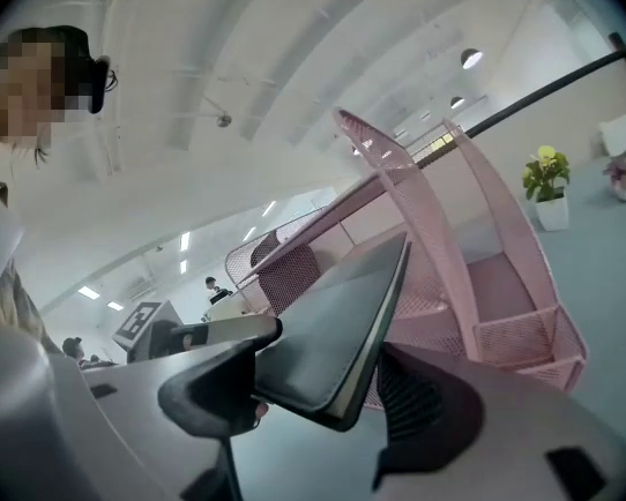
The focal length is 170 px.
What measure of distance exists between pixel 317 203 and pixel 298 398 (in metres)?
5.682

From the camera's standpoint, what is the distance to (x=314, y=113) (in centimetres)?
341.2

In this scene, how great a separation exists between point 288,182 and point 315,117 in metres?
1.697

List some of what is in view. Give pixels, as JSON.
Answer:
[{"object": "notebook", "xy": [330, 326]}, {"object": "organizer", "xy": [499, 278]}]

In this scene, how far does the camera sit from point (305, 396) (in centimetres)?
6.2

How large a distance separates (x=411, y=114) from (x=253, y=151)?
4.703m

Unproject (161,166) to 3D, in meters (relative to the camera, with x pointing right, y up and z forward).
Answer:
(-2.320, 1.309, 2.045)

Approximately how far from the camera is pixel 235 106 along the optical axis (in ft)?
7.580

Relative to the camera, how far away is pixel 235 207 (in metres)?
2.900

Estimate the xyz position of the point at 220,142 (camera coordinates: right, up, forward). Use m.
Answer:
(-1.744, 2.052, 2.797)

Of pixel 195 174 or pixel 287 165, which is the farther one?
pixel 287 165

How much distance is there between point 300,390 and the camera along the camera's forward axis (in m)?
0.066

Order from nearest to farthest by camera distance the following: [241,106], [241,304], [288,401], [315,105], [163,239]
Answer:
[288,401] < [241,304] < [163,239] < [241,106] < [315,105]

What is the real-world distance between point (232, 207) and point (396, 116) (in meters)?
5.066

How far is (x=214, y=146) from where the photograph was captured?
2.720 metres

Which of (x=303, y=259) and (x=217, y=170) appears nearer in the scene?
(x=303, y=259)

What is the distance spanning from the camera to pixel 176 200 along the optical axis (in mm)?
2193

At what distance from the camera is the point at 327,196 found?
5.406 metres
